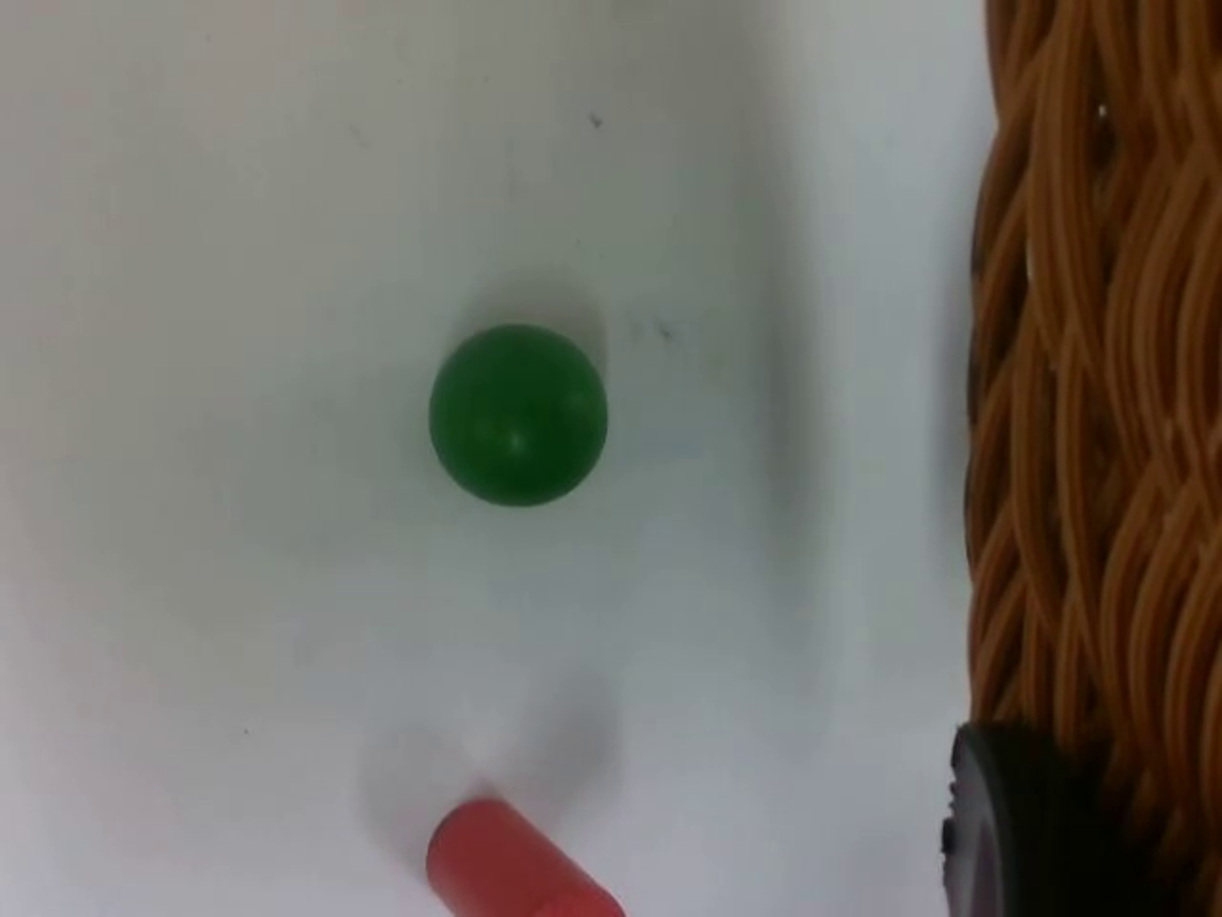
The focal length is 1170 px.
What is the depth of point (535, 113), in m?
0.310
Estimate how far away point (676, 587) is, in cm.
33.7
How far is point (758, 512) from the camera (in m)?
0.348
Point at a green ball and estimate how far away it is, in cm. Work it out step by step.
Location: (520, 400)
Edges: (518, 325), (518, 505)
Span in pixels = 505 - 325 = 180 px
Actual span ≈ 4.3 cm
Depth = focal length × actual span / span in pixels = 1170 × 4.3 / 180 = 27.9 cm
